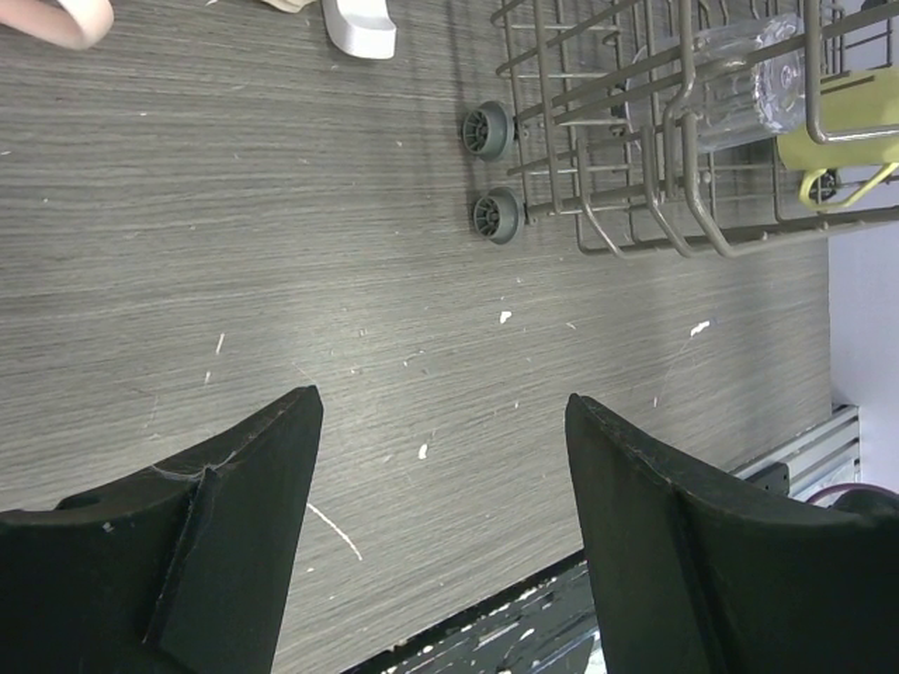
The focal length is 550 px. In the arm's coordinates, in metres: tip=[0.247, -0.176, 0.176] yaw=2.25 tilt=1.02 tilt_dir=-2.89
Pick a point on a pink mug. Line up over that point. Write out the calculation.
Pink mug: at (76, 27)
Where the gripper would land: (267, 370)
Error right in the picture ≈ -0.085 m
Error up in the picture ≈ 0.120 m
Picture right, in the arm's axes = (cos(yaw), sin(yaw)) = (cos(2.25), sin(2.25)) = (-0.628, 0.778)
Picture up, in the arm's axes = (-sin(yaw), cos(yaw)) = (-0.778, -0.628)
Move = error right × picture right + error up × picture up = -0.085 × (-0.628, 0.778) + 0.120 × (-0.778, -0.628) = (-0.040, -0.141) m
Target = tip + move = (0.247, -0.176) + (-0.040, -0.141) = (0.207, -0.317) m
Length of the move = √((-0.040)² + (-0.141)²) = 0.147 m
Lined up to begin with (within 0.02 m)? 0.147 ≥ 0.02, so no
